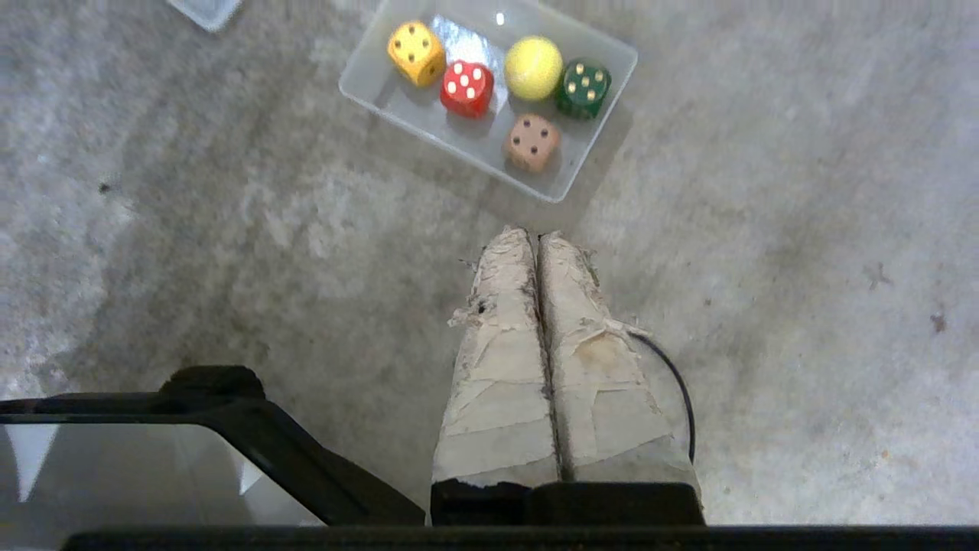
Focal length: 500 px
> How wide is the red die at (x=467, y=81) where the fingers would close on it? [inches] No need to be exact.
2 inches.
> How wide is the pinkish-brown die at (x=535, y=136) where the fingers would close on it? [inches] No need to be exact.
2 inches.
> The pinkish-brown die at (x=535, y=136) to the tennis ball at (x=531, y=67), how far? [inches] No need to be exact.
3 inches.
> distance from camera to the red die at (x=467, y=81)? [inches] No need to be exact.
21 inches.
